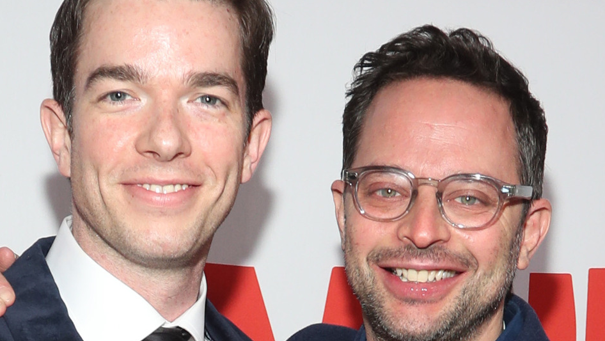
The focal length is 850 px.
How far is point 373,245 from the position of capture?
8.00 feet

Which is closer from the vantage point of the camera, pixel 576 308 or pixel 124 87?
pixel 124 87

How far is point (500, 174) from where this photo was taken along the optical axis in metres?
2.46

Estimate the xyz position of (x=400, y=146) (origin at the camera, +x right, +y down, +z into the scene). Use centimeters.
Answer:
(28, -7, 246)

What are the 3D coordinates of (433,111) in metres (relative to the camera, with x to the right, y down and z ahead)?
(0.38, -0.17, 2.48)

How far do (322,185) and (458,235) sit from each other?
116 centimetres

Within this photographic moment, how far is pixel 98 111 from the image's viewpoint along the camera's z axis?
2333mm

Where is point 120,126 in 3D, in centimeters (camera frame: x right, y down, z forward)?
(-49, -12, 230)

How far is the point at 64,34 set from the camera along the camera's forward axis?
2.51m

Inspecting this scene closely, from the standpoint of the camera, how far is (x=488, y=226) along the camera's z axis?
2.41 m

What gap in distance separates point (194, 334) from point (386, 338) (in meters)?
0.56

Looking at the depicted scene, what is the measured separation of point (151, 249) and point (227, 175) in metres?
0.30

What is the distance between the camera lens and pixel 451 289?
7.93 ft

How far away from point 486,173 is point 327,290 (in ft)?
4.19

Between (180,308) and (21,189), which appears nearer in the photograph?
(180,308)

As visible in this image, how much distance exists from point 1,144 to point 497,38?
206 centimetres

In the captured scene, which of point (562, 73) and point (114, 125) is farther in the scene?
point (562, 73)

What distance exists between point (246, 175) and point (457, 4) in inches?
58.7

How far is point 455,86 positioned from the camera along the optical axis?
2527 mm

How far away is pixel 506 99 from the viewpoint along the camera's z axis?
8.38 ft

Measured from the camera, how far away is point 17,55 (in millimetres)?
3171
